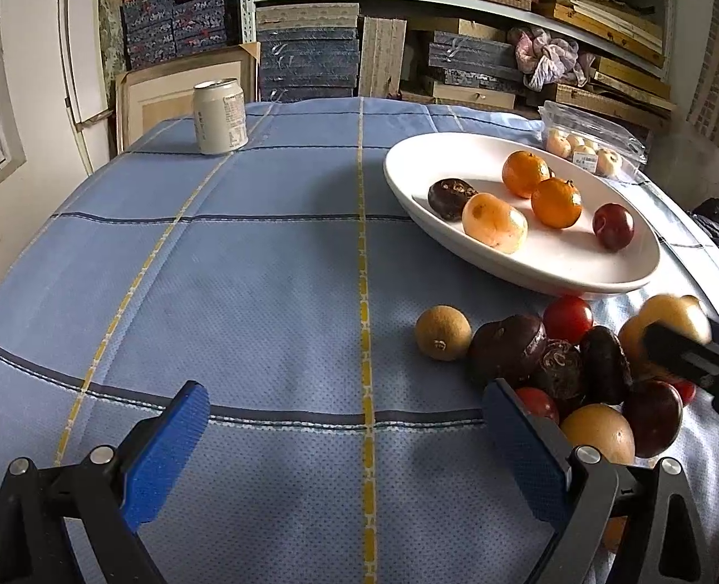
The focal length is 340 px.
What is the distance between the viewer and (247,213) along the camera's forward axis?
0.880 ft

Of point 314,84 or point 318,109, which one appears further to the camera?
point 314,84

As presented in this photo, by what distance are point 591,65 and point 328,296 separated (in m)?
1.53

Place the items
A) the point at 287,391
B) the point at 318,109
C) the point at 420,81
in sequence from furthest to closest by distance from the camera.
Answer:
the point at 420,81
the point at 318,109
the point at 287,391

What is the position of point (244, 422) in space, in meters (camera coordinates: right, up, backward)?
(-0.053, -0.061, -0.143)

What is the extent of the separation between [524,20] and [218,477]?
154.8 centimetres

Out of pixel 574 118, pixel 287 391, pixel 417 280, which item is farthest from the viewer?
pixel 574 118

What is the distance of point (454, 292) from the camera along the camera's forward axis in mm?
210

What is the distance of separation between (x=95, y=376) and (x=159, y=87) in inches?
53.53

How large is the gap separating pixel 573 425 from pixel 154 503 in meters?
0.16

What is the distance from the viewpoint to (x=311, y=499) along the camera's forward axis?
121 mm

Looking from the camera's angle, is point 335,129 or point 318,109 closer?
point 335,129

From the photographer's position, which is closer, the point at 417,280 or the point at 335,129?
the point at 417,280

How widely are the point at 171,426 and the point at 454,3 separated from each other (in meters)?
1.43

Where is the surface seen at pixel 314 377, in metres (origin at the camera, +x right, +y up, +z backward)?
(-0.022, -0.042, -0.164)

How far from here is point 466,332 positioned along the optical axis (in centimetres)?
16.1

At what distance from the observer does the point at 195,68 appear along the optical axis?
3.215ft

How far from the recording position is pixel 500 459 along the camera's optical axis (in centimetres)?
13.4

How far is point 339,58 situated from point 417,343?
130.5cm

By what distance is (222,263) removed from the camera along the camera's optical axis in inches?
8.72

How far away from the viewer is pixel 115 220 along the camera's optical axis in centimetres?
25.5

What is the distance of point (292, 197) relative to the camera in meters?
0.29

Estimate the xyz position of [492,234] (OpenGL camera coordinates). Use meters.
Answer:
(0.082, 0.035, -0.199)
